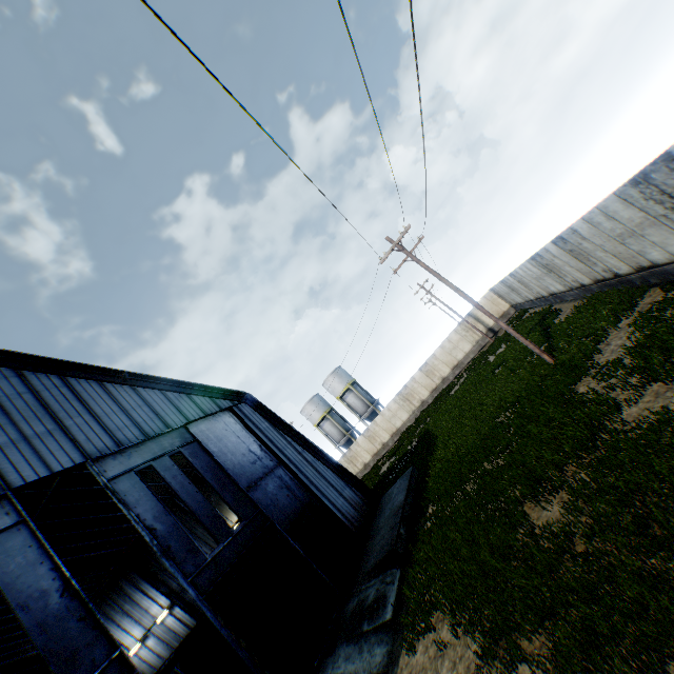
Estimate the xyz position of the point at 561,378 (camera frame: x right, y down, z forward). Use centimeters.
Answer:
(857, 159, 1284)

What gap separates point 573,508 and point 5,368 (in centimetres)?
1916

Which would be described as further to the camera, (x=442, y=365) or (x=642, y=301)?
(x=442, y=365)

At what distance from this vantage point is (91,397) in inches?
571

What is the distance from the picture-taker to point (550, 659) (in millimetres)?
5320

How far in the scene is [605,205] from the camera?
10562mm

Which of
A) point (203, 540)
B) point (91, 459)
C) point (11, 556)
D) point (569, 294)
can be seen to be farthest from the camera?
point (203, 540)

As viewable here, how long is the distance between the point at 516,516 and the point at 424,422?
2434 cm

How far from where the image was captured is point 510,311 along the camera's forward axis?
121ft

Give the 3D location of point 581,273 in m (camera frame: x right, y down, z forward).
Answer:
(11.81, -3.07, 16.25)

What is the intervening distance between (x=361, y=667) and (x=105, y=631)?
7.13 m

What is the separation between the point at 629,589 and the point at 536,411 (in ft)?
26.3

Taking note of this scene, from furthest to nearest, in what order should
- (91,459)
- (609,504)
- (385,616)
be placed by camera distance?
1. (91,459)
2. (385,616)
3. (609,504)

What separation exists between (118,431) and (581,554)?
51.6ft

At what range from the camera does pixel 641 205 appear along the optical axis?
9.44 m

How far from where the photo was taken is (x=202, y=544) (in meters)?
24.7

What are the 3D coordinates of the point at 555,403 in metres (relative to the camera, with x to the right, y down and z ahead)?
(7.52, 2.30, 11.60)

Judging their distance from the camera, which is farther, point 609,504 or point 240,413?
point 240,413

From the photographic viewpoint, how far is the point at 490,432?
1534cm

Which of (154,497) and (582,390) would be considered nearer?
(582,390)

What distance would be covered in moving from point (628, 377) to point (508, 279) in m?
19.1

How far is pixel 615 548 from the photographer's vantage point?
6055 mm

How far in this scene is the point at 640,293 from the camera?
13000 mm
